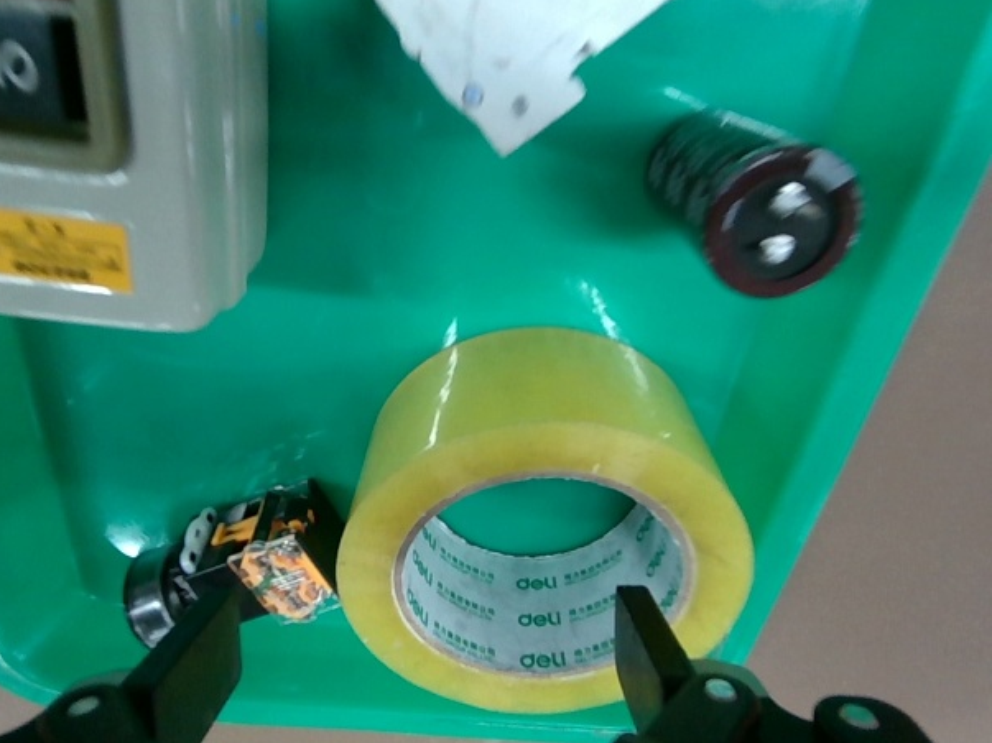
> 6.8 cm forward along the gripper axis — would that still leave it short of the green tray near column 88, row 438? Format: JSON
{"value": false}
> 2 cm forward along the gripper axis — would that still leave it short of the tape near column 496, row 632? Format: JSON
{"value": true}
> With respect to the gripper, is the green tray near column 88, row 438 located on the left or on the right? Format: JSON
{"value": "left"}
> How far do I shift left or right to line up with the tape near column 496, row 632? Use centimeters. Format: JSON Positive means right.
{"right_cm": 1.8}
